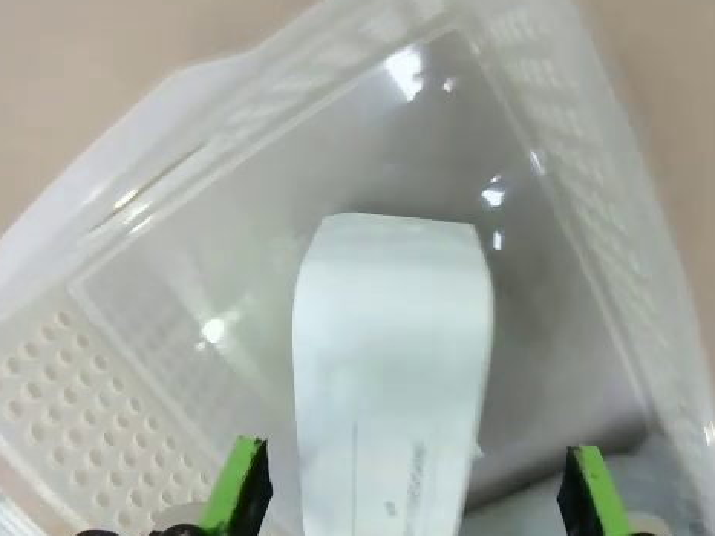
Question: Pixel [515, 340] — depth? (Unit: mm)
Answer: It's 202 mm away.

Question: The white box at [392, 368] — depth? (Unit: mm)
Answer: It's 132 mm away.

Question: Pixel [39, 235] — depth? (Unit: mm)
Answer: It's 224 mm away.

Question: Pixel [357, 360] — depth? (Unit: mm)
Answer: It's 132 mm away.

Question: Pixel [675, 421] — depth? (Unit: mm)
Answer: It's 204 mm away.

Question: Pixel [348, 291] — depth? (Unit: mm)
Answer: It's 130 mm away.

